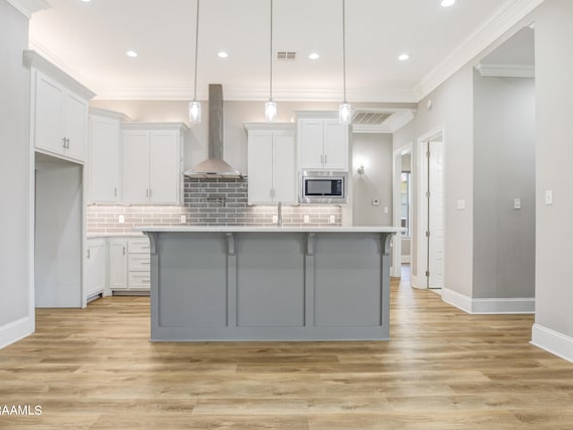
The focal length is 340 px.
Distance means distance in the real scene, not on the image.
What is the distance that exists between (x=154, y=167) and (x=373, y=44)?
339cm

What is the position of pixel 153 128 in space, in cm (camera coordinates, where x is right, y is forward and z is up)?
(-198, 496, 129)

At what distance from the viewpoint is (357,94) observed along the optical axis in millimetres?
5312

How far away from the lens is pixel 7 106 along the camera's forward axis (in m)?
2.75

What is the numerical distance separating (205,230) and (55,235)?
247cm

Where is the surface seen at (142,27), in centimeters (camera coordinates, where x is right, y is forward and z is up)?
(-156, 360, 202)

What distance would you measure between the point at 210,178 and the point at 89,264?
2074 mm

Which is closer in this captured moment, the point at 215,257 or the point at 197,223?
the point at 215,257

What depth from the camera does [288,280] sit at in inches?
118

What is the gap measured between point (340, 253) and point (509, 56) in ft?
9.46

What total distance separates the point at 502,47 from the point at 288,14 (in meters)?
2.22

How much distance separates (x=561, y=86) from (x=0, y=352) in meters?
4.88

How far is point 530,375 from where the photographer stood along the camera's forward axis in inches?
93.6

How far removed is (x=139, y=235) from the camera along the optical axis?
189 inches

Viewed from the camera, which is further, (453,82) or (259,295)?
(453,82)

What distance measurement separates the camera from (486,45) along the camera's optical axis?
3.71 m

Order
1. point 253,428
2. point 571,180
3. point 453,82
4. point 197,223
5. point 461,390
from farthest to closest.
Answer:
point 197,223 > point 453,82 > point 571,180 > point 461,390 > point 253,428

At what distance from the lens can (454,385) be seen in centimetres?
221

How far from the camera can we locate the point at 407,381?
225cm

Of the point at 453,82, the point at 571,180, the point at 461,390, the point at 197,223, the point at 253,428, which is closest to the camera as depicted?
the point at 253,428

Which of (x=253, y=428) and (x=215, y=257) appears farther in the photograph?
(x=215, y=257)

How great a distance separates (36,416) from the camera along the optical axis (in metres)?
1.77

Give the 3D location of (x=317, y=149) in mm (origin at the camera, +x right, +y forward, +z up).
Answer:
(458, 5051, 974)
